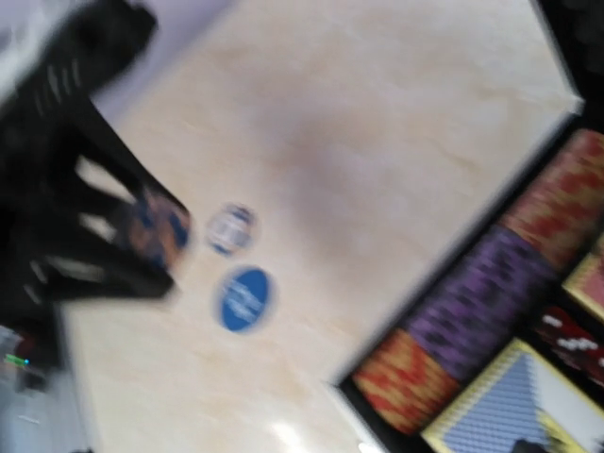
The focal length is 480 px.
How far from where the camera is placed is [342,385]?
0.780 feet

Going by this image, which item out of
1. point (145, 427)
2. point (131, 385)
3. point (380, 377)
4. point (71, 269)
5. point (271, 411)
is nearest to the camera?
point (71, 269)

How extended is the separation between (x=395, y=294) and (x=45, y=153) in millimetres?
203

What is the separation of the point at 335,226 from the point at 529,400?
0.176 metres

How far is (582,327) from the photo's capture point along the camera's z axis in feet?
0.658

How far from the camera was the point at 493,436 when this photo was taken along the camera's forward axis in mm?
196

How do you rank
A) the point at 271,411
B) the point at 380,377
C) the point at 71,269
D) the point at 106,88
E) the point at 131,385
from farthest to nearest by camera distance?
the point at 131,385 > the point at 271,411 > the point at 380,377 > the point at 71,269 > the point at 106,88

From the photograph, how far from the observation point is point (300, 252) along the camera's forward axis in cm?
33.8

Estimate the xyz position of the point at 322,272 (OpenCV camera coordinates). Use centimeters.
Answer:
(1.7, 3.0, 32.0)

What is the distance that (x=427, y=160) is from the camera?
0.314m

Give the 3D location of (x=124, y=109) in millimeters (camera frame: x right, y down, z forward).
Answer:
(-230, -157, 609)

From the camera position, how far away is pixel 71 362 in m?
0.428

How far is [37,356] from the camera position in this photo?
449 millimetres

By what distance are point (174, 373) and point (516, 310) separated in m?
0.252

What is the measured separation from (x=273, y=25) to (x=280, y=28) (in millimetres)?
17

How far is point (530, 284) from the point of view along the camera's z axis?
20.7 cm

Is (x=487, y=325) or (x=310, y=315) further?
(x=310, y=315)

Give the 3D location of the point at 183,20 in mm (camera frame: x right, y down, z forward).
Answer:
(-145, -264, 577)

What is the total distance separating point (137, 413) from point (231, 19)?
0.456 meters

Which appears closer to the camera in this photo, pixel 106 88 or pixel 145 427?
pixel 106 88

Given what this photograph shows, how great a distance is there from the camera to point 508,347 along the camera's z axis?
0.694ft

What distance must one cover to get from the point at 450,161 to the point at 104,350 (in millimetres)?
331

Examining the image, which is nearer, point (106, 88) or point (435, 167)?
point (106, 88)
